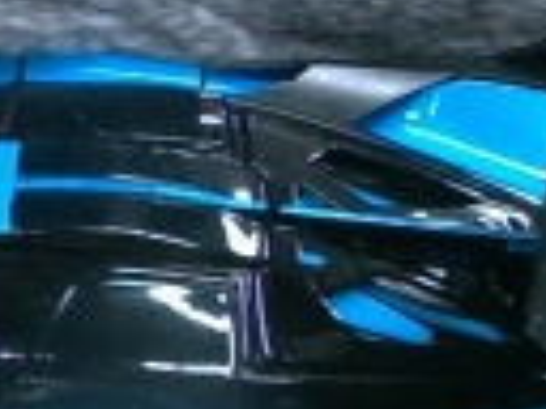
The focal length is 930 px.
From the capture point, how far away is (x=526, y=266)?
0.098 meters

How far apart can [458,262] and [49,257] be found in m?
0.040

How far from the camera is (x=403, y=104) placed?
0.117 m

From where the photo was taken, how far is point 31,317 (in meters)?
0.084

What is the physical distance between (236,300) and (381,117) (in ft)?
0.109

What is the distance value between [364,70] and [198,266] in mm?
44

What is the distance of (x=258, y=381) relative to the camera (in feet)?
0.309

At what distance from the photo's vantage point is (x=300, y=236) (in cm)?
9.4

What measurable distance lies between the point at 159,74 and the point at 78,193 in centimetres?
2.9

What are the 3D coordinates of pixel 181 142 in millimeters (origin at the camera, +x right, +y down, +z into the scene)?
(-10, -6, 97)

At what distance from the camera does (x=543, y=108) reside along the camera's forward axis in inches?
4.39

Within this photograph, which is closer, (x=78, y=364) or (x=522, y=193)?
(x=78, y=364)

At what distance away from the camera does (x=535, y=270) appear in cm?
9.6

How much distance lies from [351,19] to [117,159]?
0.046m

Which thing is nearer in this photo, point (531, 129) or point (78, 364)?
point (78, 364)

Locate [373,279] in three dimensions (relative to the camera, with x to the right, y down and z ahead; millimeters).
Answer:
(9, 7, 94)

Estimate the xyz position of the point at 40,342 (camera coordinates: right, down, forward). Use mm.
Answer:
(-21, 13, 83)

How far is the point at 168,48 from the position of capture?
119mm

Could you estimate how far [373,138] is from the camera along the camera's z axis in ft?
0.345
